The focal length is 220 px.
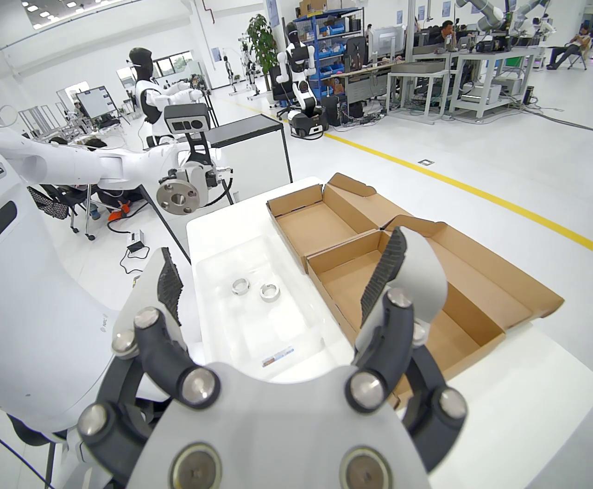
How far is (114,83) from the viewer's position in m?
4.995

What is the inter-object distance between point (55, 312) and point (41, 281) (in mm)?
50

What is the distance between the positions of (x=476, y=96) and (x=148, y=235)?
4.871m

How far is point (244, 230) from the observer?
788mm

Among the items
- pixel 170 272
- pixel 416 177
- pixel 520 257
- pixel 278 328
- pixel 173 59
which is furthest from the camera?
pixel 173 59

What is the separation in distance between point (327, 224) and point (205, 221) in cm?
48.8

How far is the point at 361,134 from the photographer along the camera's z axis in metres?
3.409

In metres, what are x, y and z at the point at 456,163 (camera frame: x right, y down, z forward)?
(1.847, -0.771, 2.286)

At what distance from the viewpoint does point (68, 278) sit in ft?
1.211

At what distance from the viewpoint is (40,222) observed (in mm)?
321

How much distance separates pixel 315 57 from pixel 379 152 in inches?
104.42

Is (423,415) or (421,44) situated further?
(421,44)

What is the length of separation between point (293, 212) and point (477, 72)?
456.2 cm

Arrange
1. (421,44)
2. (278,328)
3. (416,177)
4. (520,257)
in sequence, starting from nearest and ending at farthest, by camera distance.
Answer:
(278,328) → (520,257) → (416,177) → (421,44)

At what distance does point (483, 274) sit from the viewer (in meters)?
0.526

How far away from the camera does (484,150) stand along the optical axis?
2372 mm

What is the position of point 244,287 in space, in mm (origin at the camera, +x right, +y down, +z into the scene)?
(-110, 138, 585)

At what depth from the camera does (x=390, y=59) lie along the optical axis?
12.332 ft

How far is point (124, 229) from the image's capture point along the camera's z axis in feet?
7.719

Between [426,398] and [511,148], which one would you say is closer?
[426,398]

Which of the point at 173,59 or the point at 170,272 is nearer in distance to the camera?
the point at 170,272

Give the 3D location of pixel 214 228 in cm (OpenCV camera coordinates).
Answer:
(-27.0, -2.6, 83.9)

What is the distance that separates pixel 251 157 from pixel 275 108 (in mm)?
3957
